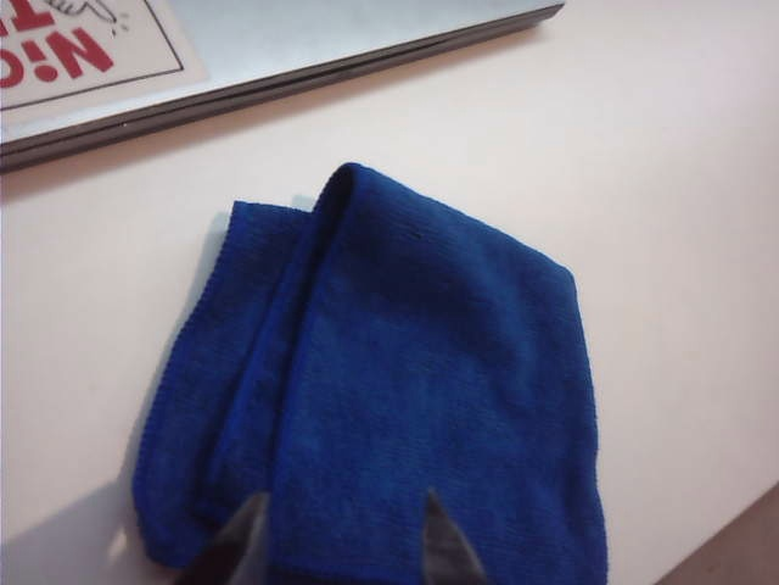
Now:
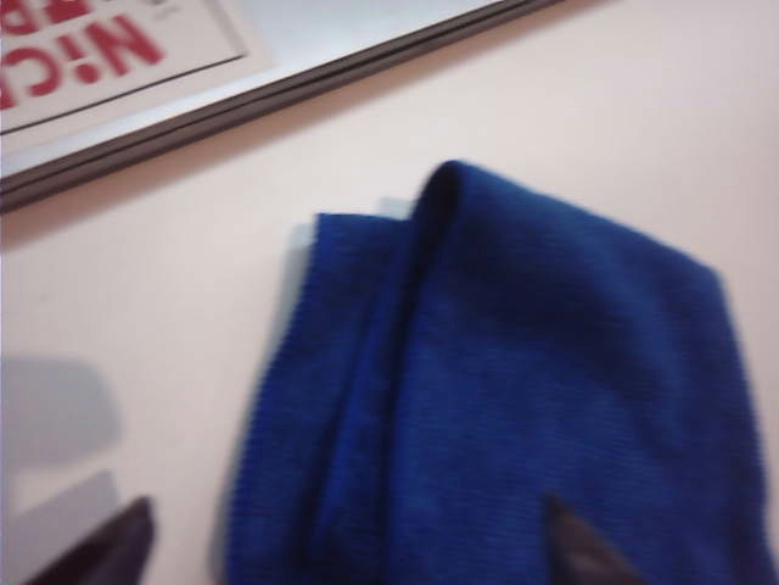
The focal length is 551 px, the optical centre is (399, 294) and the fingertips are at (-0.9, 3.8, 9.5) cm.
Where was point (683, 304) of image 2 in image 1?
[537, 292]
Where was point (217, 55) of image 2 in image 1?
[158, 67]
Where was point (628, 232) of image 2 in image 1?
[494, 232]
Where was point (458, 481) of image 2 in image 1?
[341, 426]
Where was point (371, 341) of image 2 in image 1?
[274, 310]
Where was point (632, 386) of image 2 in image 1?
[491, 357]
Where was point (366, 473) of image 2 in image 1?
[262, 416]
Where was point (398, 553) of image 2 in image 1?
[283, 478]
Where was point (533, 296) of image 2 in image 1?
[413, 278]
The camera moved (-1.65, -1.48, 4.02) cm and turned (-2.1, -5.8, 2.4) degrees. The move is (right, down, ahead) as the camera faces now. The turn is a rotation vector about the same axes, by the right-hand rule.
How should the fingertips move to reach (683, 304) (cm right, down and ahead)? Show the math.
Match in image 1: (537, 292)
Lens distortion: small
With the camera's turn undone = (537, 292) rotated by (2.1, 5.8, -2.4) degrees = (598, 264)
Parallax in x = 598 - 683 = -85 px
Pixels from centre = 598 - 399 = 199 px
Depth = (focal length × move right - pixels from centre × move ahead) / parallax = (551 × (-1.65) - 199 × 4.02) / (-85) = (-909.15 - 799.98) / (-85) = -1709.13 / (-85) = 20.1 cm
Right of the camera = (x - centre x) × depth / focal length = (683 - 399) × 20.1 / 551 = 10.4 cm
Down from the camera = (y - centre y) × depth / focal length = (304 - 294) × 20.1 / 551 = 0.4 cm
Offset = (right, down, depth) - fingertips = (10.4, 0.4, 20.1) - (-0.9, 3.8, 9.5) = (11.3, -3.4, 10.6) cm
If I closed now, would that point be between the fingertips? no
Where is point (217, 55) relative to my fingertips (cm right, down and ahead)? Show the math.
Match in image 1: (158, 67)
Lens distortion: small
With the camera's turn undone = (158, 67) rotated by (2.1, 5.8, -2.4) degrees = (209, 61)
Parallax in x = 209 - 217 = -8 px, too small to triangulate
Depth ≈ 16.9 cm
Right of the camera = (x - centre x) × depth / focal length = (217 - 399) × 16.9 / 551 = -5.6 cm
Down from the camera = (y - centre y) × depth / focal length = (55 - 294) × 16.9 / 551 = -7.3 cm
Offset = (right, down, depth) - fingertips = (-5.6, -7.3, 16.9) - (-0.9, 3.8, 9.5) = (-4.7, -11.1, 7.4) cm
If I closed now, would that point be between the fingertips? no
